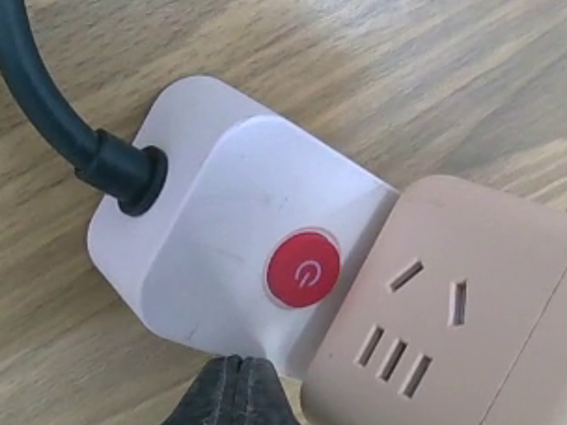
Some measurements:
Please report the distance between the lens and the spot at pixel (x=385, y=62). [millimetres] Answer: Approx. 169 mm.
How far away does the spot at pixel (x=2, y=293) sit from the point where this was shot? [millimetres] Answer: Approx. 145 mm.
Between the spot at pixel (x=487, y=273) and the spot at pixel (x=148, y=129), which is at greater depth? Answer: The spot at pixel (x=148, y=129).
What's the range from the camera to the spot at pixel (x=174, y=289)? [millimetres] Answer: Approx. 127 mm.
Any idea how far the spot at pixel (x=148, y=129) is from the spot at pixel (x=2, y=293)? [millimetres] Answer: Approx. 44 mm.
